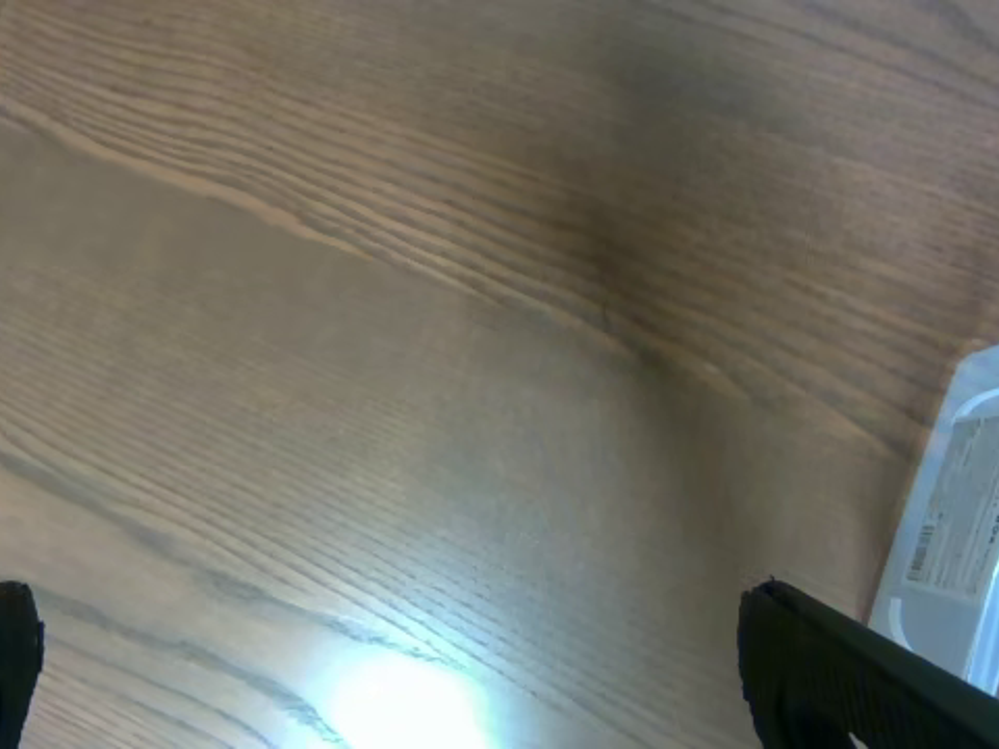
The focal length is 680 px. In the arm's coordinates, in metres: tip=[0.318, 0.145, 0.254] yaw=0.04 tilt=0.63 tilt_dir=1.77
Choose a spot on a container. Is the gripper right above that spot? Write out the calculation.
Container: pixel (991, 475)
Spot straight below the gripper: (464, 520)
Offset right in the image: about 0.227 m
Offset up in the image: about 0.023 m
Image right, in the arm's axes = (cos(yaw), sin(yaw)) = (cos(0.04), sin(0.04)) = (0.999, 0.040)
Image up, in the arm's axes = (-sin(yaw), cos(yaw)) = (-0.040, 0.999)
Move = offset right * image right + offset up * image up = 0.227 * (0.999, 0.040) + 0.023 * (-0.040, 0.999) = (0.226, 0.032) m
Goal = tip + move = (0.318, 0.145) + (0.226, 0.032) = (0.544, 0.177) m
Length of the move = sqrt(0.226^2 + 0.032^2) = 0.228 m
Lined up (within 0.02 m)? 0.228 >= 0.02, so no
